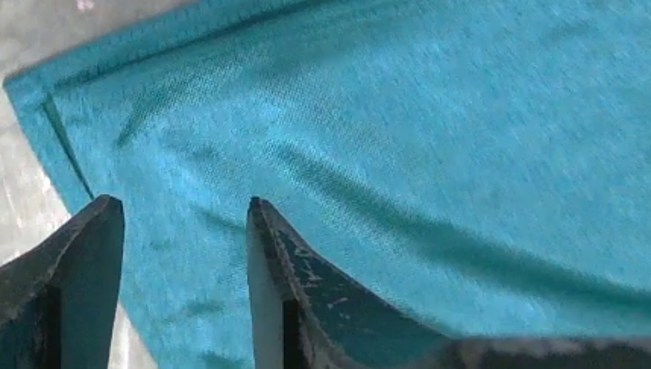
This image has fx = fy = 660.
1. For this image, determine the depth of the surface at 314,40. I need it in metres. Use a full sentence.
In this image, the depth of the surface at 314,40 is roughly 0.173 m.
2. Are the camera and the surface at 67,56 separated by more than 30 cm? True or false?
False
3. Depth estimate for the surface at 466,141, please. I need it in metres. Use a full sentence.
The distance between the lens and the surface at 466,141 is 0.200 m.
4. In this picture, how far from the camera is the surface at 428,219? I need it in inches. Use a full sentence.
The surface at 428,219 has a depth from the camera of 8.3 in.
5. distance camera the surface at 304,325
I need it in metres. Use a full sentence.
The distance from the camera to the surface at 304,325 is 0.081 m.
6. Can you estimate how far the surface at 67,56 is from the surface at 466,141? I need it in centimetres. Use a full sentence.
The estimated distance from the surface at 67,56 to the surface at 466,141 is 11.6 cm.
